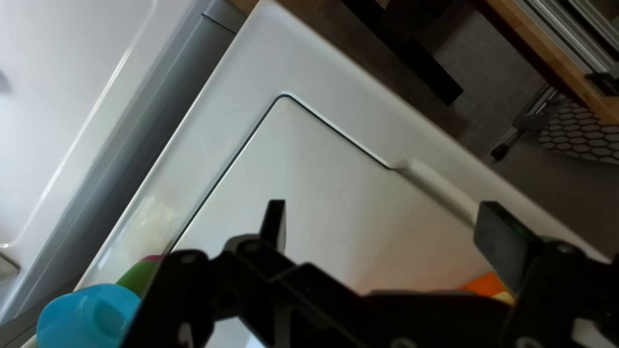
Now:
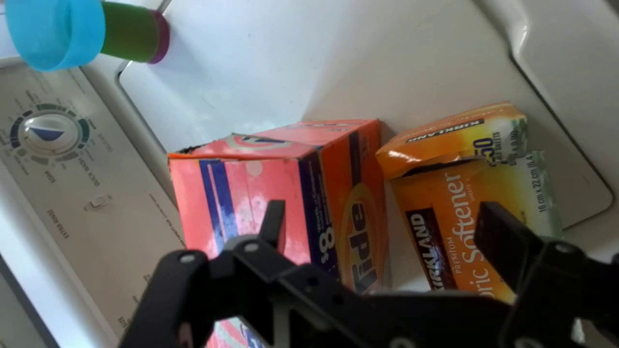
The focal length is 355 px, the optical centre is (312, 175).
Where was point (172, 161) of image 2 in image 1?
out of view
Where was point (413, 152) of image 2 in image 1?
out of view
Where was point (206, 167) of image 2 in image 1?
out of view
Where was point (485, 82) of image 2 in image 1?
[467, 263]
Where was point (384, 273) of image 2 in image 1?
out of view
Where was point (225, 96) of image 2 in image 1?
hidden
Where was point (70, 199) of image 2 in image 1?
out of view
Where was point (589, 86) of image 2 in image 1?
hidden
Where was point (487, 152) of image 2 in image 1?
out of view
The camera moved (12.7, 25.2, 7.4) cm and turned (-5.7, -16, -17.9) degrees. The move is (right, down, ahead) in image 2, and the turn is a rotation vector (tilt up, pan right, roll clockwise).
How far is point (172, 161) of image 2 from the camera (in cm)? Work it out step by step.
In image 1: out of view, so can't triangulate
Depth ≈ 23.9 cm
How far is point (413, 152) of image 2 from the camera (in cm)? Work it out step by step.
In image 1: out of view, so can't triangulate
Depth ≈ 26.5 cm
